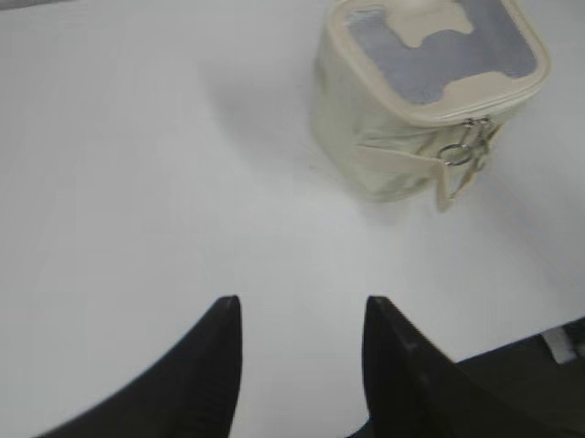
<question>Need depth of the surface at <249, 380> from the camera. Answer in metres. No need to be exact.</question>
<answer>0.36 metres, roughly.</answer>
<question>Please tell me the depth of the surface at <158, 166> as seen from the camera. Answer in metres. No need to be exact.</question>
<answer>That's 0.46 metres.</answer>
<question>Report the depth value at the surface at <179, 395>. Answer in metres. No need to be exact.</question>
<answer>0.07 metres from the camera.</answer>
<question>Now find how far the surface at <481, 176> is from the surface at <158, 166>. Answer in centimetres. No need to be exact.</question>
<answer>That's roughly 34 centimetres.</answer>
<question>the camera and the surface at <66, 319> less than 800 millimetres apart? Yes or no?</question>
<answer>Yes</answer>
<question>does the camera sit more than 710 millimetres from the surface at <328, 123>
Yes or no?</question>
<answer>No</answer>
